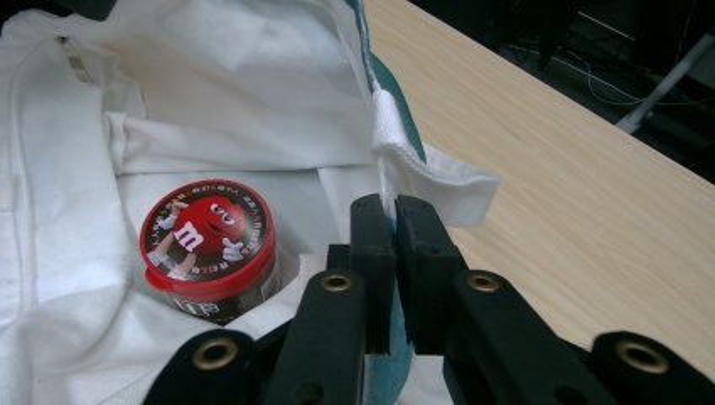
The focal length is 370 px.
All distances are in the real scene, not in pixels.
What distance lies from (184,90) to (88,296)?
0.518ft

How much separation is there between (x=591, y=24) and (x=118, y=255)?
2173 mm

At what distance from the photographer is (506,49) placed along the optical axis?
1667mm

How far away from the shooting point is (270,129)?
27.6cm

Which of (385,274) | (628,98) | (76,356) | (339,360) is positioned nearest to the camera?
(339,360)

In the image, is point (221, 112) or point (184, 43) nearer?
point (184, 43)

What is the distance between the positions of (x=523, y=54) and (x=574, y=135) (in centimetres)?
149.6

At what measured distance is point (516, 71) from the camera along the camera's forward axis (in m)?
0.448

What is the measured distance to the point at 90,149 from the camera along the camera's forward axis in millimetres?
259

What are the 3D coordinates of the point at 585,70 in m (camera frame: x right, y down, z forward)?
(1.020, -0.588, 1.621)

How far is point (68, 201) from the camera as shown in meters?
0.243

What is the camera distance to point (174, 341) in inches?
7.57

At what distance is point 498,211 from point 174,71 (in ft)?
0.914

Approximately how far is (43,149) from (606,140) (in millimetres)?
500

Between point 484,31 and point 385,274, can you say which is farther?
point 484,31

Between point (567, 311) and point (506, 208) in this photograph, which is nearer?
point (567, 311)

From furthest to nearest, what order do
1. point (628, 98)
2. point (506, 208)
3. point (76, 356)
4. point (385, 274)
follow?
point (628, 98), point (506, 208), point (76, 356), point (385, 274)

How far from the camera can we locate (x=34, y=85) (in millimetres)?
248

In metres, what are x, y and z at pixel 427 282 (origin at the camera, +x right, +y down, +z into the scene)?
(0.014, 0.016, 0.075)

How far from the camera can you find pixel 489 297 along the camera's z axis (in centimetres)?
6.5

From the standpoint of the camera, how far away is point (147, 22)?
0.234 metres

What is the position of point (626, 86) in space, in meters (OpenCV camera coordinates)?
(1.168, -0.499, 1.576)
